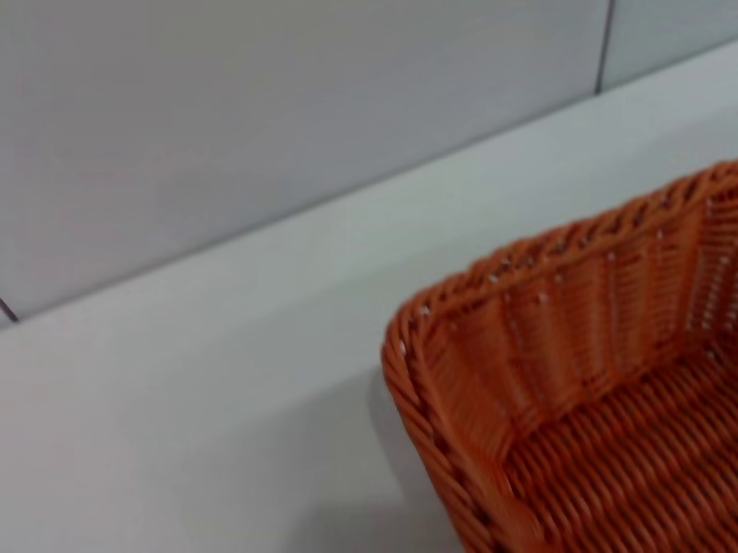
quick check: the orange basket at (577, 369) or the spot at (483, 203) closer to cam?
orange basket at (577, 369)
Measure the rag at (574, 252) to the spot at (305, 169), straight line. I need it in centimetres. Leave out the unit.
not in frame
